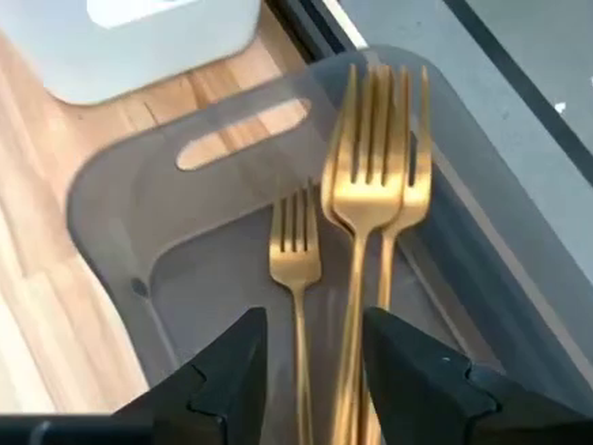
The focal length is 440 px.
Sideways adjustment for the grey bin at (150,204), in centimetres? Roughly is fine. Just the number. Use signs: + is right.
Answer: -8
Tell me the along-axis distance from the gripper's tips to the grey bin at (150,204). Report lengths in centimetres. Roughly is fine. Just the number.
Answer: 12
